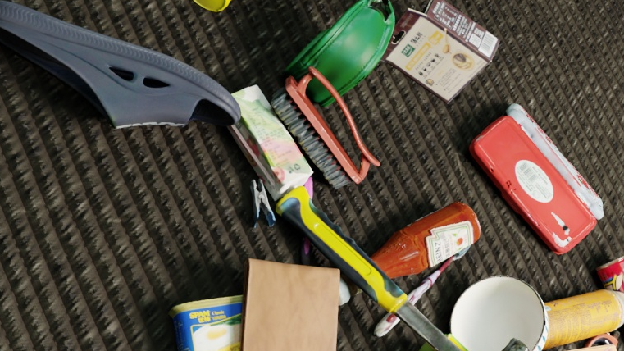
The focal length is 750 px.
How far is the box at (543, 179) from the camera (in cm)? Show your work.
Edge pixels: (489, 124), (585, 236)
True size parallel to the image plane ≈ 20.3 cm
Size in the image = √((585 − 489)² + (236 − 124)²) = 148 px
Depth = focal length × true size ÷ size in the image = 750 × 20.3 ÷ 148 = 102.9 cm
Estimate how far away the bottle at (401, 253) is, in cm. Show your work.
Edge pixels: (339, 289), (478, 218)
True size parallel to the image plane ≈ 18.6 cm
Size in the image = √((478 − 339)² + (289 − 218)²) = 156 px
Depth = focal length × true size ÷ size in the image = 750 × 18.6 ÷ 156 = 89.4 cm
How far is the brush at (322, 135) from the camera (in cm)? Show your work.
Edge pixels: (286, 77), (363, 180)
True size parallel to the image plane ≈ 15.1 cm
Size in the image = √((363 − 286)² + (180 − 77)²) = 129 px
Depth = focal length × true size ÷ size in the image = 750 × 15.1 ÷ 129 = 87.8 cm
